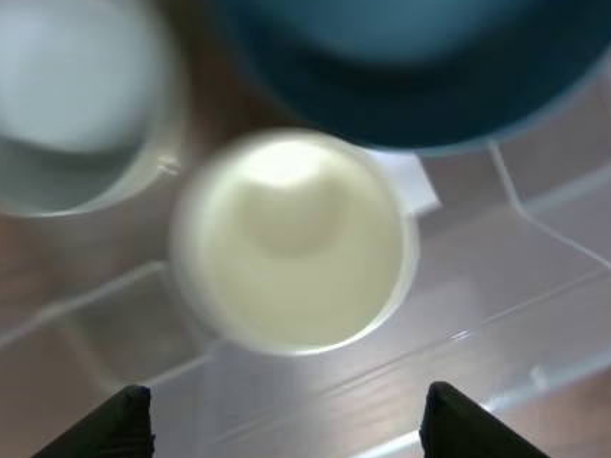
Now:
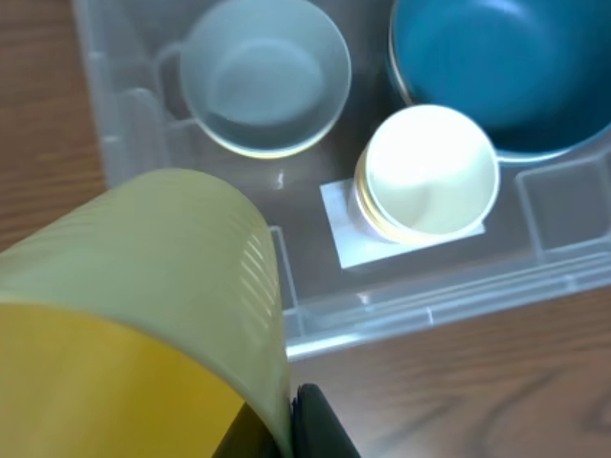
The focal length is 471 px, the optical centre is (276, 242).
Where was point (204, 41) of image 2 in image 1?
out of view
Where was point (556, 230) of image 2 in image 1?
[540, 170]
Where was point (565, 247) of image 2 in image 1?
[554, 192]
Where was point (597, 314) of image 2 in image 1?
[602, 269]
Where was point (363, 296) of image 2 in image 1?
hidden
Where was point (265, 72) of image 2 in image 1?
[64, 51]
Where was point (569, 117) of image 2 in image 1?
[539, 28]
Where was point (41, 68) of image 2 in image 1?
out of view
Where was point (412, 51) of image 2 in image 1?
out of view
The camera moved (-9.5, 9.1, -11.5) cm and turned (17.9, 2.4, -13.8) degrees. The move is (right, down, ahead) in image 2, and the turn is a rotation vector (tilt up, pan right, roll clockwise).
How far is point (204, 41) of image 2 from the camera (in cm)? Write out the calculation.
Same point in image 1: out of view, so can't triangulate
Depth by eye: about 35.2 cm
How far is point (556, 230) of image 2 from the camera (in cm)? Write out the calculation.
Same point in image 1: (540, 170)
Lens distortion: small
Corrected for the turn = (540, 170) rotated by (-17.9, -2.4, 13.8) degrees = (512, 380)
Disparity in y = 380 - 230 = 150 px
Pixels from centre = 380 - 242 = 138 px
Depth = (focal length * move down - pixels from centre * move ahead) / disparity = (471 * 9.1 - 138 * (-11.5)) / 150 = (4286.1 - (-1587)) / 150 = 5873.1 / 150 = 39.2 cm
